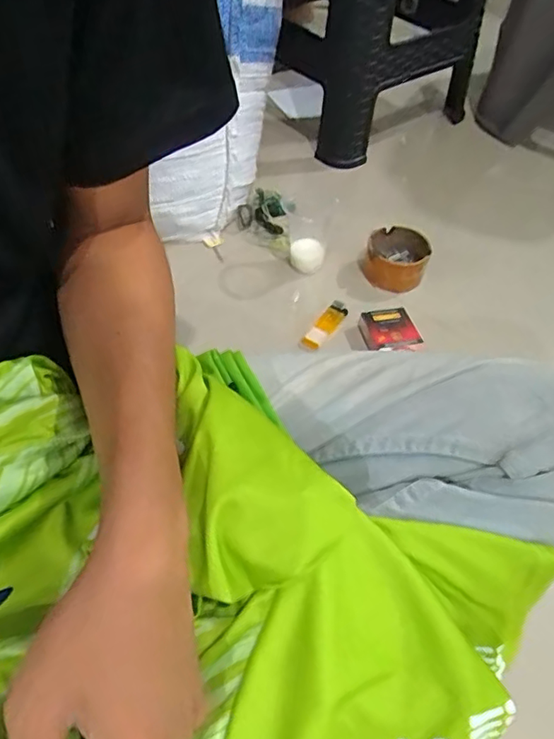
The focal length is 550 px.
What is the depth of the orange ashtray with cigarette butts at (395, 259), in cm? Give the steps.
Opposite edges: (405, 226), (382, 290)
Physical span ≈ 8.9 cm
Apparent span = sqrt((405 - 382)^2 + (290 - 226)^2) = 68 px
Distance = focal length * physical span / apparent span = 550 * 8.9 / 68 = 72.0 cm
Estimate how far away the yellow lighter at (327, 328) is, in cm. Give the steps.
Opposite edges: (343, 304), (305, 348)
Physical span ≈ 7.0 cm
Apparent span = sqrt((343 - 305)^2 + (348 - 304)^2) = 58 px
Distance = focal length * physical span / apparent span = 550 * 7.0 / 58 = 66.4 cm
